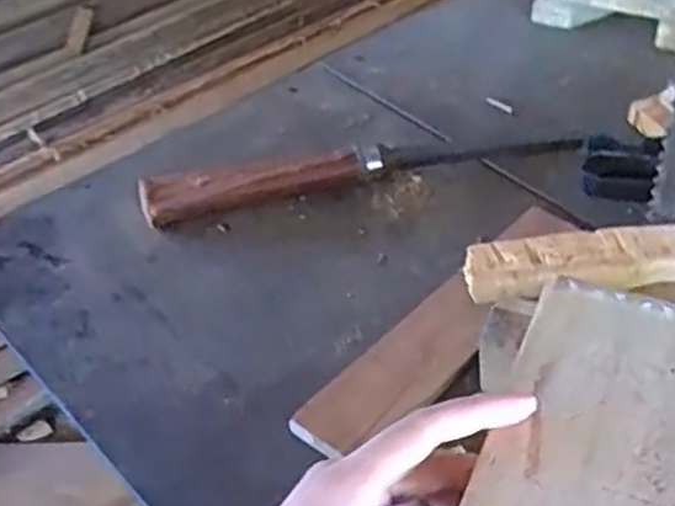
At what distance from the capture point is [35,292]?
0.54 metres

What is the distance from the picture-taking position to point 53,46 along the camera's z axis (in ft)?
4.47

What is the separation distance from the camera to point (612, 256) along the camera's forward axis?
46.2 centimetres

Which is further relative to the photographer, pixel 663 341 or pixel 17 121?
pixel 17 121

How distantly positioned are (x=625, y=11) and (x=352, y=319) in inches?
14.16

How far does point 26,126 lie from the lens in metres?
1.34

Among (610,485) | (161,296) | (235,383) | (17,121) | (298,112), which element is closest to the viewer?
(610,485)

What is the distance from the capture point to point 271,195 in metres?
0.57

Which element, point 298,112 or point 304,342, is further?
point 298,112

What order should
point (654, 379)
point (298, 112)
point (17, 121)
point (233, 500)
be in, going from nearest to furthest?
point (654, 379)
point (233, 500)
point (298, 112)
point (17, 121)

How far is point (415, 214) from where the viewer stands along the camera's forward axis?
0.56 metres

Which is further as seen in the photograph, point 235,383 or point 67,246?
point 67,246

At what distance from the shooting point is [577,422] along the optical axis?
1.109 ft

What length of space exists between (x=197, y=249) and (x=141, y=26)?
37.62 inches

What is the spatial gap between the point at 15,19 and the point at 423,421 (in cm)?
121.0

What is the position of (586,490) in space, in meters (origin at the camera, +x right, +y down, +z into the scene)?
(0.097, 0.092, 0.309)

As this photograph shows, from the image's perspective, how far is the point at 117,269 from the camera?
1.792 feet

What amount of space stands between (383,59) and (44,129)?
82.4 centimetres

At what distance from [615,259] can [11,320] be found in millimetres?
356

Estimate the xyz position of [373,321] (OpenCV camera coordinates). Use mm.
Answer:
(22, 42, 504)

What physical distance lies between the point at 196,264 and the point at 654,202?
0.28 metres

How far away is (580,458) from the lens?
32.3cm

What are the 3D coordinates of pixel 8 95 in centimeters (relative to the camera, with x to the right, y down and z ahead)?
(-49.2, -23.1, 133.8)
